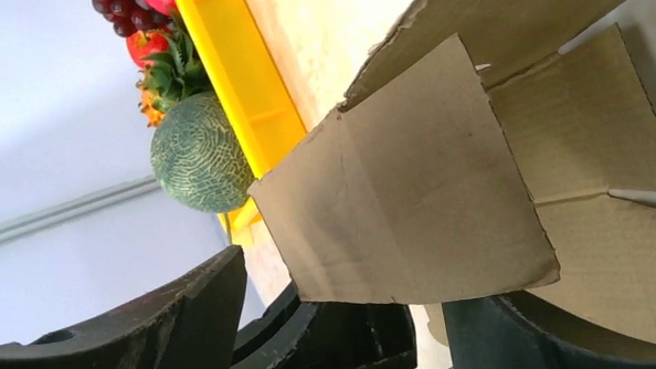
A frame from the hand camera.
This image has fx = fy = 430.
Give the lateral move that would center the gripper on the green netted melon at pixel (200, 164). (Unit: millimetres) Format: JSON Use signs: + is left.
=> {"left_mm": 131}
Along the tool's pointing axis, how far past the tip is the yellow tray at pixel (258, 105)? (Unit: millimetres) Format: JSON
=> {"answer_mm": 217}
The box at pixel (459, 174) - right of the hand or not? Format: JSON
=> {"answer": true}
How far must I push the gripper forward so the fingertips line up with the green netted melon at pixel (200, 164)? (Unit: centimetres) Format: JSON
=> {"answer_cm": 18.7}
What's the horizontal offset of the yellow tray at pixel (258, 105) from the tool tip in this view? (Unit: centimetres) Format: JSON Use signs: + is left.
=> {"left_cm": 7.7}
